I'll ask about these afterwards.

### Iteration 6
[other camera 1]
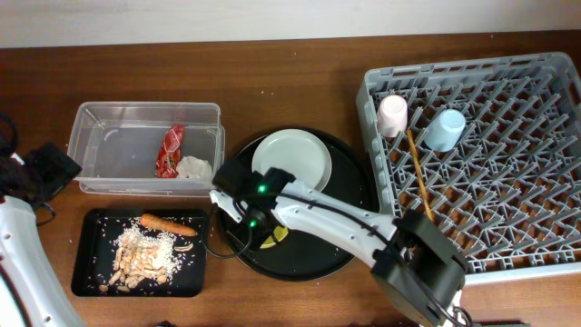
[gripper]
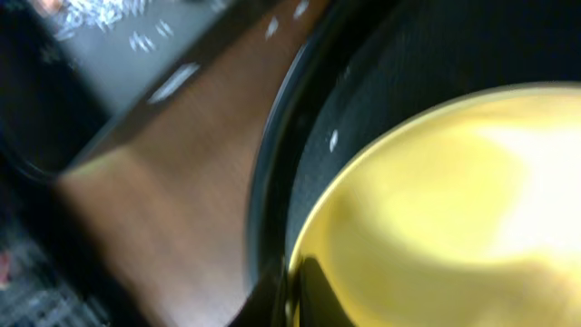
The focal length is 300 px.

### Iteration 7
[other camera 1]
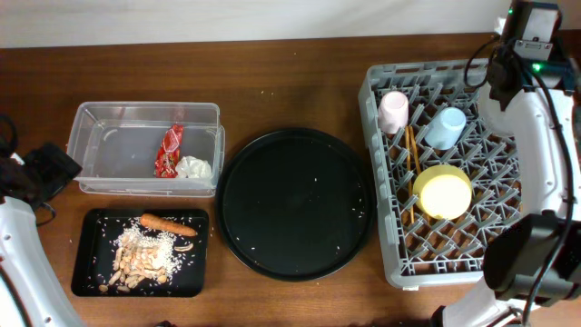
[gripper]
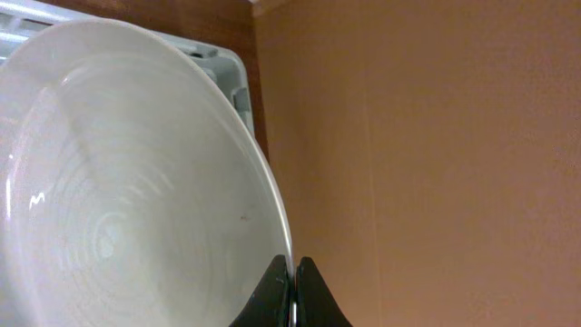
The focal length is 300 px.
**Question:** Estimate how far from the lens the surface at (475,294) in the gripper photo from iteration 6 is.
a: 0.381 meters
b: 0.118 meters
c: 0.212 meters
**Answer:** b

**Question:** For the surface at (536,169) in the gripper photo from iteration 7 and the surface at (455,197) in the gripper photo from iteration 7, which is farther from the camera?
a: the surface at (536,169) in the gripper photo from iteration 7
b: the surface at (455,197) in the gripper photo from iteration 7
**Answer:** b

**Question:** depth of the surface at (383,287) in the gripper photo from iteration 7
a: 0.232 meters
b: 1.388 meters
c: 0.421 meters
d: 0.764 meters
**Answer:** c

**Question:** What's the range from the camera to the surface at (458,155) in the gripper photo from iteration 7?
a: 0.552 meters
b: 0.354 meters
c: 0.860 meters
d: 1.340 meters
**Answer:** b

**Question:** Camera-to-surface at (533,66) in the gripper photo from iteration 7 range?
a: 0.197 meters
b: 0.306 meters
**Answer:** b

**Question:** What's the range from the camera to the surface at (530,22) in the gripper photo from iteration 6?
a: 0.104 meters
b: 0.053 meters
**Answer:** a

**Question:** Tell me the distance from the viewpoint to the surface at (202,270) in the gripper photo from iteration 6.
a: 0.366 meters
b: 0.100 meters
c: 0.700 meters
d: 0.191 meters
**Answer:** d

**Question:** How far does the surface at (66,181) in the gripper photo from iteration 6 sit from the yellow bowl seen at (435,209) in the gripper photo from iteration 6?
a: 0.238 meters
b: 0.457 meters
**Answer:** a

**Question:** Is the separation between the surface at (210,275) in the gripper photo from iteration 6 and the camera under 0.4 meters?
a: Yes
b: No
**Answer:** a

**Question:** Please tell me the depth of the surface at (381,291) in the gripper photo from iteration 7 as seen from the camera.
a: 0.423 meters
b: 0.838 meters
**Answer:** a

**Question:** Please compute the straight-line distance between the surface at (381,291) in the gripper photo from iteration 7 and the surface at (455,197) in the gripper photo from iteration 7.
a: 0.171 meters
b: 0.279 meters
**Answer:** a

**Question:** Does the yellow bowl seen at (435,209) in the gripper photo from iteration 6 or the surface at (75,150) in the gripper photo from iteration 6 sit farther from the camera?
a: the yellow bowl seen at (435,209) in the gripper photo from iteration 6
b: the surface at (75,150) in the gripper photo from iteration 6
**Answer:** b

